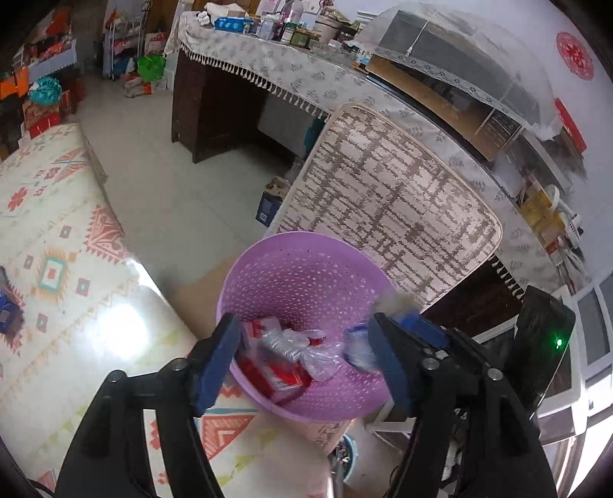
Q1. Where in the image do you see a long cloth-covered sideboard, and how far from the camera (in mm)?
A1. (268, 73), 695 mm

